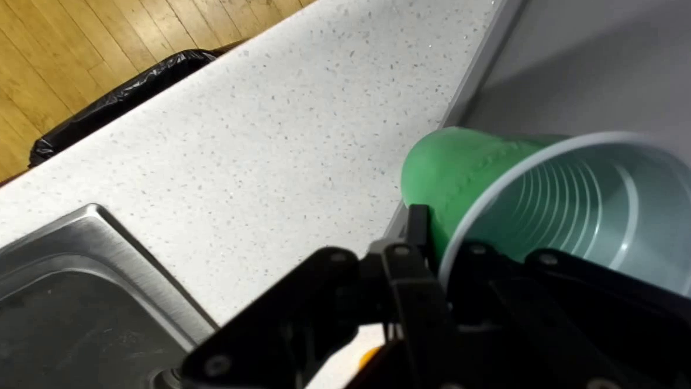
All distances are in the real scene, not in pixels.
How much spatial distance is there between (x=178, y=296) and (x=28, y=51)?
1132 millimetres

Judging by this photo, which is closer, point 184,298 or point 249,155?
point 249,155

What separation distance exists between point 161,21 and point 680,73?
44.57 inches

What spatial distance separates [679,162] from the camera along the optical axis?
5.03 inches

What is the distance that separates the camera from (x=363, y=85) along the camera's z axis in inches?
12.01

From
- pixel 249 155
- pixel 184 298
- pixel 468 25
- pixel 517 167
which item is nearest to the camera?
pixel 517 167

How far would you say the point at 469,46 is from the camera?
29.5cm

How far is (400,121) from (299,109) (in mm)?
75

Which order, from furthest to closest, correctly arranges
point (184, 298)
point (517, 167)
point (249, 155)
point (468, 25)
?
point (184, 298) → point (249, 155) → point (468, 25) → point (517, 167)

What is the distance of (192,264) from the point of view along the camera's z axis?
0.373 metres

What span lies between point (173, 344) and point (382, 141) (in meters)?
0.290

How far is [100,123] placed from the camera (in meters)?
0.757

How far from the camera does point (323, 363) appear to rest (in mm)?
116

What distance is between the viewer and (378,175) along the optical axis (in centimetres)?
33.8

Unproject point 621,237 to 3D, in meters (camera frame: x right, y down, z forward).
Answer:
(0.107, 0.017, 0.166)

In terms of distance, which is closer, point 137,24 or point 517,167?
point 517,167

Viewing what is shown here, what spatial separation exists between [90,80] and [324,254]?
1.304 m

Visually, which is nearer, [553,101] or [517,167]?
[517,167]

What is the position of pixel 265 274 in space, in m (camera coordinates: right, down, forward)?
(-0.071, 0.071, 0.379)

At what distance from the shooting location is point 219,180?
336 millimetres

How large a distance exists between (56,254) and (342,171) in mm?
252

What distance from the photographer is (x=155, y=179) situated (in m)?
0.334

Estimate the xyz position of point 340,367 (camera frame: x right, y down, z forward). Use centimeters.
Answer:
(-0.1, 4.7, 11.8)
